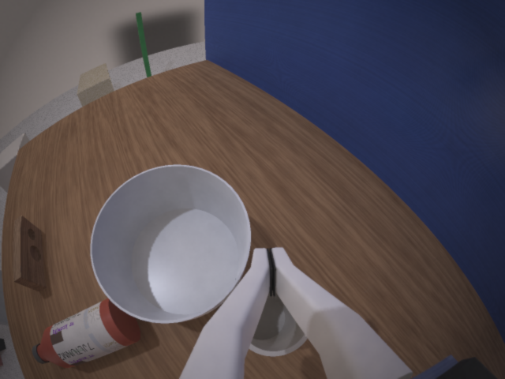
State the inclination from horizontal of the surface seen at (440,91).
90 degrees.
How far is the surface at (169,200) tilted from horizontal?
82 degrees.
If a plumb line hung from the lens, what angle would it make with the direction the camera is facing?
36 degrees.
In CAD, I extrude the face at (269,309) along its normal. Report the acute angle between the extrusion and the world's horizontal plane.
90 degrees.
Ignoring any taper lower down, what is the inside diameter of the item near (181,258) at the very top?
17.2 cm.
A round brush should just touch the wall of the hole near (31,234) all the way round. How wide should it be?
2.3 cm.
